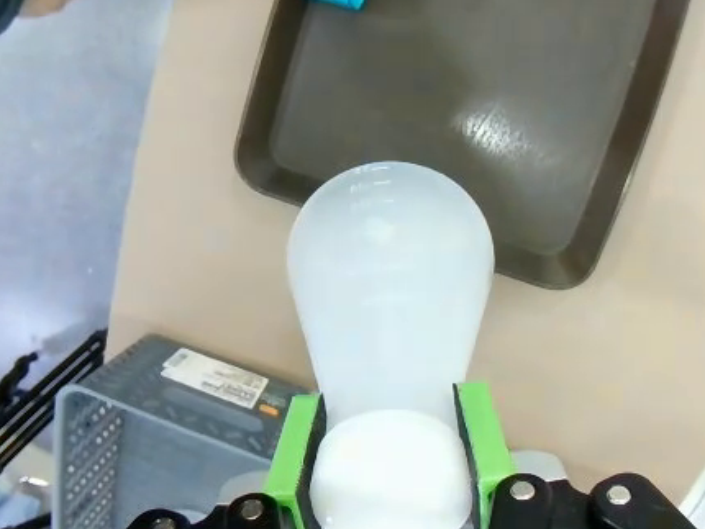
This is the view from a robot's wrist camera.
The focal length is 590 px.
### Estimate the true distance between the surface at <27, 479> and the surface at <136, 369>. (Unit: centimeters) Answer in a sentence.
The surface at <27, 479> and the surface at <136, 369> sit about 183.2 cm from each other.

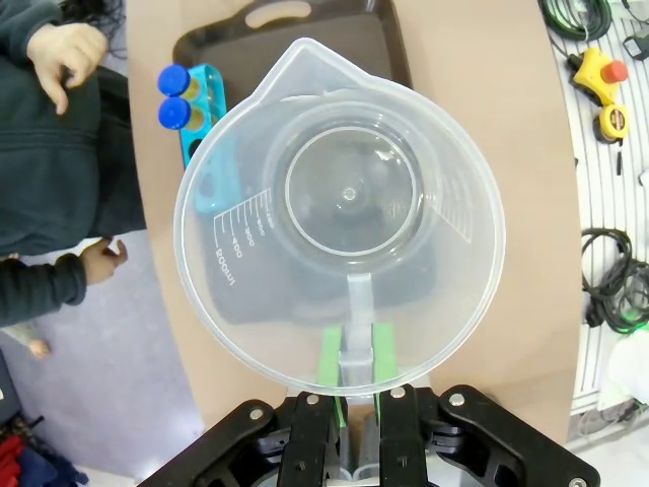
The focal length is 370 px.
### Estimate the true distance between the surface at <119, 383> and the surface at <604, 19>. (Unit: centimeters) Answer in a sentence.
The surface at <119, 383> and the surface at <604, 19> sit about 228.4 cm from each other.

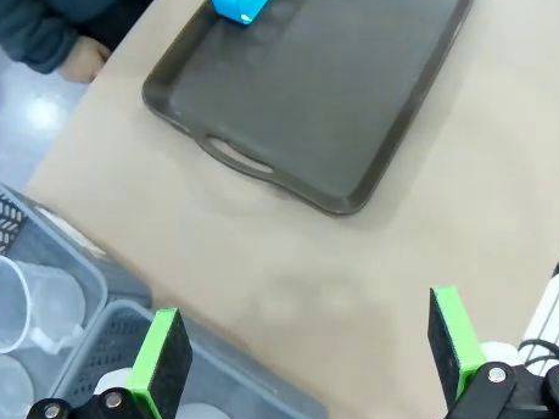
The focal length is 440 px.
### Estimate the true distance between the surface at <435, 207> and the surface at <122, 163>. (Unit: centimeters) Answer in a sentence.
The surface at <435, 207> and the surface at <122, 163> sit about 35.9 cm from each other.

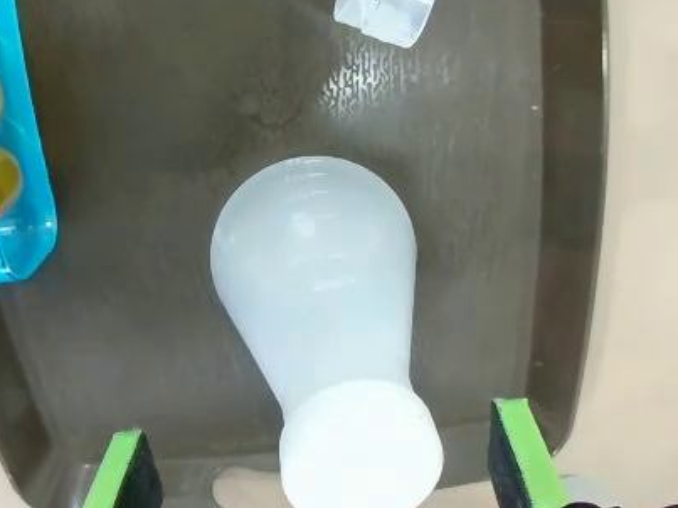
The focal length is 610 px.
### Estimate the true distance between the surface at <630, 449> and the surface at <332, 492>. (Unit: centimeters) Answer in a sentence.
The surface at <630, 449> and the surface at <332, 492> sit about 29.5 cm from each other.

